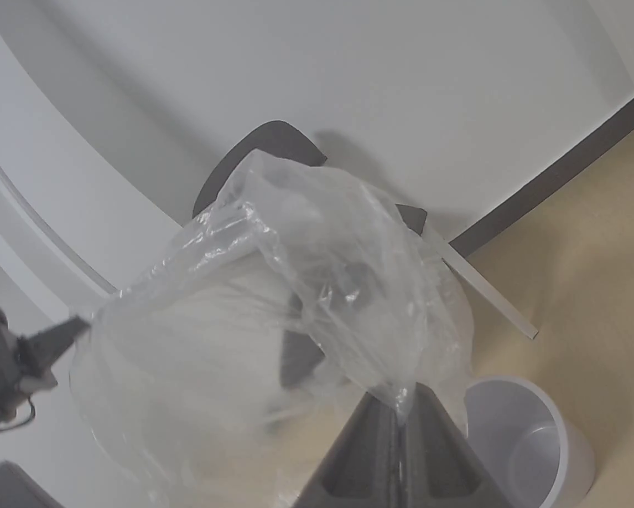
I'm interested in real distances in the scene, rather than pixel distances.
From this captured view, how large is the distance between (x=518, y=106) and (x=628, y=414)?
782 millimetres

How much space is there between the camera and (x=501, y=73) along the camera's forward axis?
1.844ft

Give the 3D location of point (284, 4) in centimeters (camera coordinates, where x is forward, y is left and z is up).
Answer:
(62.2, 13.0, 65.4)

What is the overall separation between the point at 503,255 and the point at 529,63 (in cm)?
57.5

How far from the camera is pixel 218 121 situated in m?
0.880

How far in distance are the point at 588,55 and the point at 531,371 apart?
0.858 meters

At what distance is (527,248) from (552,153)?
12.18 inches

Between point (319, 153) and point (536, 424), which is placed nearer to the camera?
point (536, 424)

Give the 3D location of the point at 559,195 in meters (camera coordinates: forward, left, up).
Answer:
(0.665, -0.738, 0.181)

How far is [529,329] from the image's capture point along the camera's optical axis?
1.699ft

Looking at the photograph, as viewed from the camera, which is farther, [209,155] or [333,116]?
[209,155]

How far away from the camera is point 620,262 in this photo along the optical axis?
39.8 centimetres

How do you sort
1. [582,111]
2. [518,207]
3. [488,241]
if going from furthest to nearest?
[488,241], [518,207], [582,111]

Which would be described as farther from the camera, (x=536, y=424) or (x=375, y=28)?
(x=375, y=28)

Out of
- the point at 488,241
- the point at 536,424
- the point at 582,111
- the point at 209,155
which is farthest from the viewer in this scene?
the point at 209,155

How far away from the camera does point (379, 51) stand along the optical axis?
0.635 metres

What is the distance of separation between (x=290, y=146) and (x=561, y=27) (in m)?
0.806

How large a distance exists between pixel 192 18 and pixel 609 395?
1375mm

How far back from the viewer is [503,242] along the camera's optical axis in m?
0.791

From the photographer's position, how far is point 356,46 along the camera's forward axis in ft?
2.116

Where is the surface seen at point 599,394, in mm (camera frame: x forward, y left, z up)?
(324, -488, -275)

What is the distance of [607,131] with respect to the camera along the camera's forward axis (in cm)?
51.4

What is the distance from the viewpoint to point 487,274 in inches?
30.67
